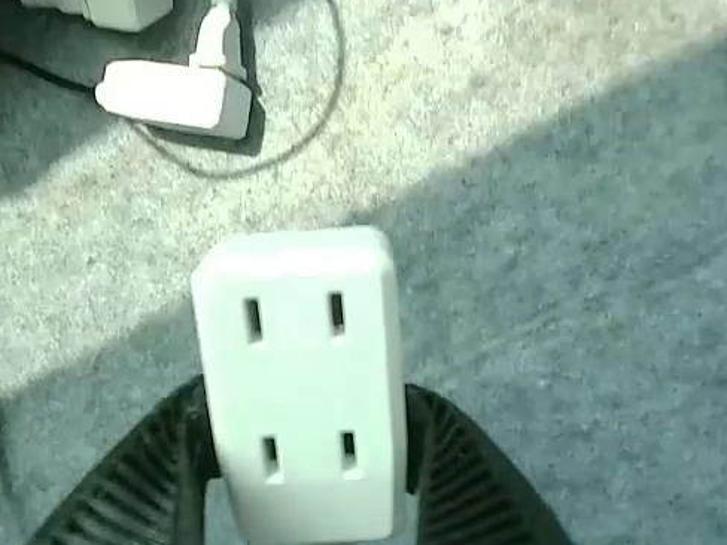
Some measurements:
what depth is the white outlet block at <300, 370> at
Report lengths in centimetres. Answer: 10.5 cm
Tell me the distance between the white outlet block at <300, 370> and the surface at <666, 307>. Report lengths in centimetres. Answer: 18.1 cm
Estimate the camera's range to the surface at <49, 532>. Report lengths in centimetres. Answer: 8.6 cm
